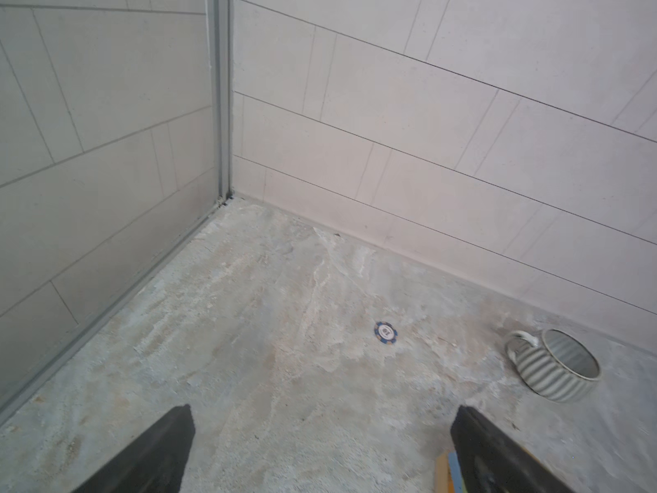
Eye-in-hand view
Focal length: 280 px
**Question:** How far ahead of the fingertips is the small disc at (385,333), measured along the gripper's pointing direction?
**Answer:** 12.0 in ahead.

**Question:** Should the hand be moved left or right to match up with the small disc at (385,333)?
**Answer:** Easy: right.

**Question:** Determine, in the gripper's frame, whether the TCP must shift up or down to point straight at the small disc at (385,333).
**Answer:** The gripper should go down.

